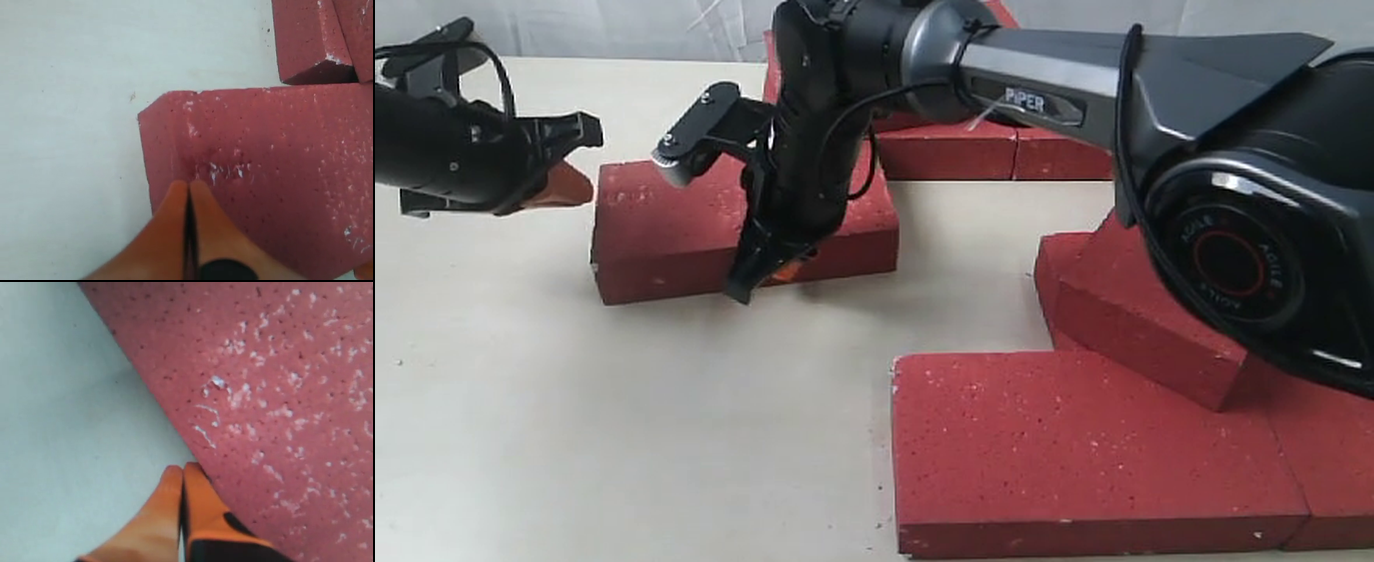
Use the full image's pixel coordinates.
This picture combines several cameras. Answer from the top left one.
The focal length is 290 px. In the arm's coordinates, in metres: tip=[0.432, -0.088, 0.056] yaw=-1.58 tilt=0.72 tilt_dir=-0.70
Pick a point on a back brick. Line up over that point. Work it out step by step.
Back brick: pixel (308, 40)
Going straight down, the gripper lands at: (134, 194)
Gap right in the image: about 0.128 m
Gap up in the image: about 0.118 m
Image right, in the arm's axes = (cos(yaw), sin(yaw)) = (cos(-1.58), sin(-1.58)) = (-0.009, -1.000)
Image up, in the arm's axes = (-sin(yaw), cos(yaw)) = (1.000, -0.009)
Move = gap right * image right + gap up * image up = 0.128 * (-0.009, -1.000) + 0.118 * (1.000, -0.009) = (0.117, -0.129) m
New position = tip + move = (0.432, -0.088) + (0.117, -0.129) = (0.549, -0.217) m
Distance to move = sqrt(0.117^2 + (-0.129)^2) = 0.174 m
Lined up to begin with (within 0.02 m)? 0.174 >= 0.02, so no
